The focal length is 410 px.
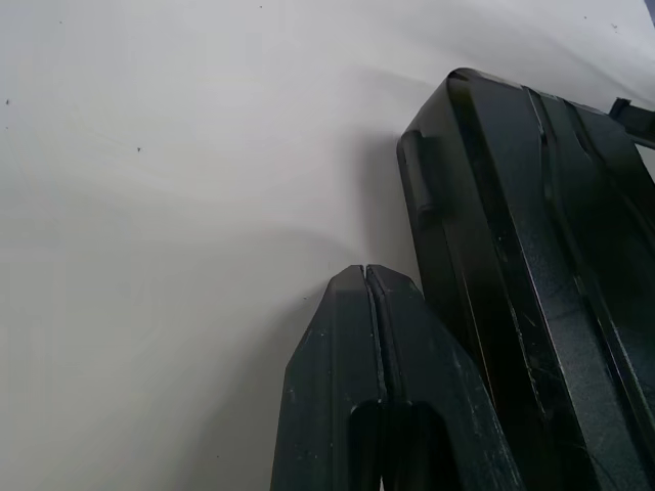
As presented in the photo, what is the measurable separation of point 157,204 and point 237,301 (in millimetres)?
30

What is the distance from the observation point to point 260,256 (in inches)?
3.86

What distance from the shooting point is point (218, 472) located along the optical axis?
0.076m

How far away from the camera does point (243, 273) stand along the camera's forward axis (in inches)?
3.73

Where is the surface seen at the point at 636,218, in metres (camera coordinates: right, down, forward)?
(0.084, -0.008, 0.108)

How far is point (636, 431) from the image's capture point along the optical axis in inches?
2.81

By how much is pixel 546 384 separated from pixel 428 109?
8.0 centimetres

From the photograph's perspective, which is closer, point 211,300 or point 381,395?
point 381,395

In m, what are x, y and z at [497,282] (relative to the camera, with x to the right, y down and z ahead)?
(0.036, 0.007, 0.084)

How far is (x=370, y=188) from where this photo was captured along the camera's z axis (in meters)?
0.121

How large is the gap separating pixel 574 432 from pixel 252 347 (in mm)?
63

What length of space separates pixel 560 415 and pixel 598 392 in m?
0.010

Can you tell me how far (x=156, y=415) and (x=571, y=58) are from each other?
0.816 feet

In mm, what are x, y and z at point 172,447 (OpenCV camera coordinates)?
(-29, 38, 75)

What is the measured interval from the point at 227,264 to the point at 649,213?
0.381ft

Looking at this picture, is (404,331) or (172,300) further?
(172,300)

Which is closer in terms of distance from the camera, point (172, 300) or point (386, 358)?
point (386, 358)

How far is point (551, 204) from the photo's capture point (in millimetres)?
98

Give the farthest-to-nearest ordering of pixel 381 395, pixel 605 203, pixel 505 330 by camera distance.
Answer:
pixel 605 203 > pixel 505 330 > pixel 381 395

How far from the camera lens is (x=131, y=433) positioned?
0.075 metres

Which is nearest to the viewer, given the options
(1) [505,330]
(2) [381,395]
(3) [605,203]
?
(2) [381,395]

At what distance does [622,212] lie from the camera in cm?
10.7

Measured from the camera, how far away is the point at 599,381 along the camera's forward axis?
75 mm
